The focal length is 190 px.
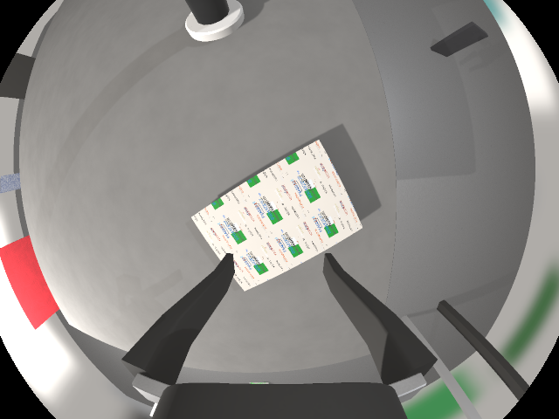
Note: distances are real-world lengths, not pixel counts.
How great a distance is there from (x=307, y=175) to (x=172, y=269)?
0.248 meters

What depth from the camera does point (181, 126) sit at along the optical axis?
0.218 m

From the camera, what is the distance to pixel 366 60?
0.201 meters

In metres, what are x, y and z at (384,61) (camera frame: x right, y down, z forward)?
(0.678, -0.953, 0.834)

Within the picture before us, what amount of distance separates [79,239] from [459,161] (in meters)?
2.023

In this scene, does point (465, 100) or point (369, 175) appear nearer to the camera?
point (369, 175)

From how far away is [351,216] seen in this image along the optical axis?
0.227m

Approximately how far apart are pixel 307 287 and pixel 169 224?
8.96 inches

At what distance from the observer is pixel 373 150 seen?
23.1 centimetres

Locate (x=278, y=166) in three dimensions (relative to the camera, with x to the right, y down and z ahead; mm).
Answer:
(-1, -49, 213)

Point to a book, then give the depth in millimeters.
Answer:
(280, 216), 225 millimeters

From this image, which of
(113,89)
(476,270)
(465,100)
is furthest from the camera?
(476,270)

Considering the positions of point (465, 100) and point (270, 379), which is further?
point (270, 379)

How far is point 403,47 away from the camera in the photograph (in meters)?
0.795

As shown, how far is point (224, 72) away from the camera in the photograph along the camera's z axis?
20.3 centimetres

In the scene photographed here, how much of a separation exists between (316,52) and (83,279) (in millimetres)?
676

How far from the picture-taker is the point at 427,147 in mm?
957

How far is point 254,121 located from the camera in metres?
0.221
